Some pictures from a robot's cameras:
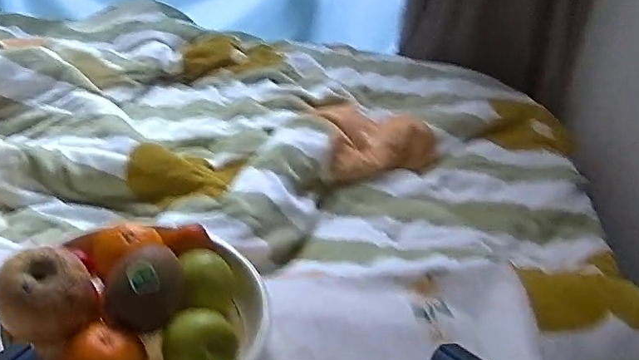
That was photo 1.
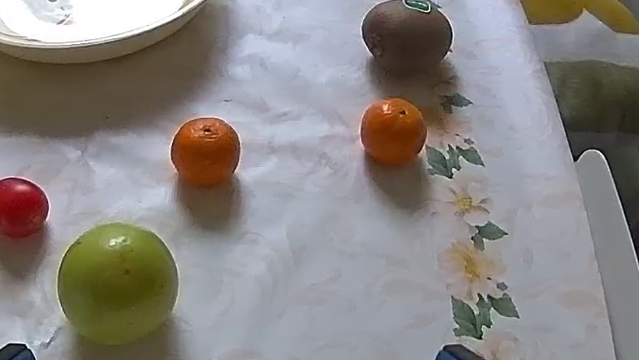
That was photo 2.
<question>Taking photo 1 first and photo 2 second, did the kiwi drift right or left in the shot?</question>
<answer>right</answer>
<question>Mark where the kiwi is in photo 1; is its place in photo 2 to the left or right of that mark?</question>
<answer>right</answer>
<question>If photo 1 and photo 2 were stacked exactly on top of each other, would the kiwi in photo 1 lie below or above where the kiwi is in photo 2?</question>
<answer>below</answer>
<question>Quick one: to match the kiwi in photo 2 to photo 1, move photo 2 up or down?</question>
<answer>down</answer>
